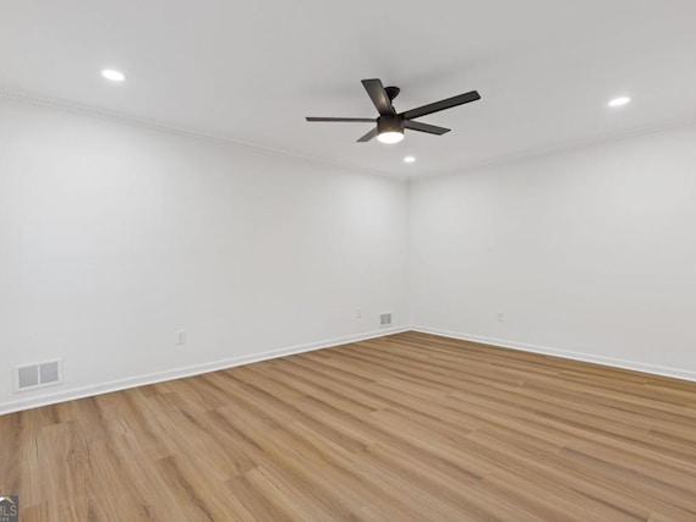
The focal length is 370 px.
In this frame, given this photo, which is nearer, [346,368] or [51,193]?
[51,193]

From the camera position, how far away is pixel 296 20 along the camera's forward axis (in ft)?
7.13

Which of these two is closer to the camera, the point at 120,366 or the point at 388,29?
the point at 388,29

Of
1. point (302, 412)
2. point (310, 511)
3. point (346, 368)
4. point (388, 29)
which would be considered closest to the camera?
point (310, 511)

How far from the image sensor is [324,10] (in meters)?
2.09

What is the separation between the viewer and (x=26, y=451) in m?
2.28

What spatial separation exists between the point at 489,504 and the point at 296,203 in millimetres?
3892

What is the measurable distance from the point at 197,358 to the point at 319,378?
54.3 inches

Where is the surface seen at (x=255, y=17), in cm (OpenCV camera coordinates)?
(-55, -144, 214)

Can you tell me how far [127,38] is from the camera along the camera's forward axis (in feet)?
7.47

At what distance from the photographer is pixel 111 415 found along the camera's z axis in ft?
9.36

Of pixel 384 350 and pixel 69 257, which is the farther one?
pixel 384 350

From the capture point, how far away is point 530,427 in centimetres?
275

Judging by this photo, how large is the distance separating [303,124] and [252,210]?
1256 millimetres

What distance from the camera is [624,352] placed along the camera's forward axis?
170 inches

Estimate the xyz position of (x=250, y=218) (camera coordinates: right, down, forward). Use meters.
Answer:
(-1.21, -0.52, 4.42)

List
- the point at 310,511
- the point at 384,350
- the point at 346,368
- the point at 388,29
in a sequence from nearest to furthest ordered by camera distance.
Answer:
the point at 310,511, the point at 388,29, the point at 346,368, the point at 384,350

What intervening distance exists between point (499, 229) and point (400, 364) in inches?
99.9

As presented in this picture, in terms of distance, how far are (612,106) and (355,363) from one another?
3712mm

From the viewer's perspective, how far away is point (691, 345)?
12.9 ft

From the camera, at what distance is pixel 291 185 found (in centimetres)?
484

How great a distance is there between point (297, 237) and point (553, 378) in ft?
11.0

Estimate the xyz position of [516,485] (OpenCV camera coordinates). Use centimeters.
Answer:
(91, 122, 203)
